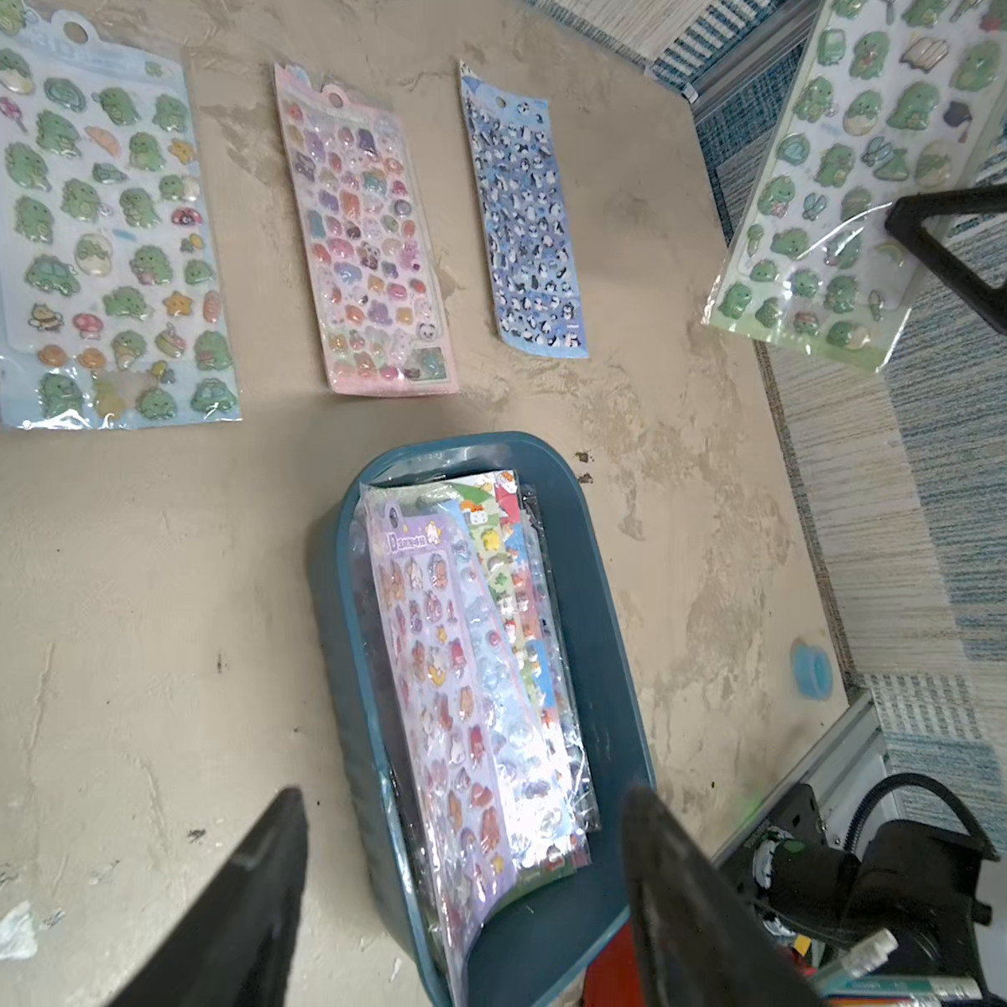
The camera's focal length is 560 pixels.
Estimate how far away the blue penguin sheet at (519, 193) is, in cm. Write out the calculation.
Real span ≈ 21.5 cm
Endpoints: (504, 91), (545, 356)
Apparent span = sqrt((545 - 504)^2 + (356 - 91)^2) = 268 px
Depth = focal length * real span / apparent span = 560 * 21.5 / 268 = 44.9 cm
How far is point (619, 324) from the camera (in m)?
0.502
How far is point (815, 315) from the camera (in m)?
0.322
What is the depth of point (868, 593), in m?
0.660
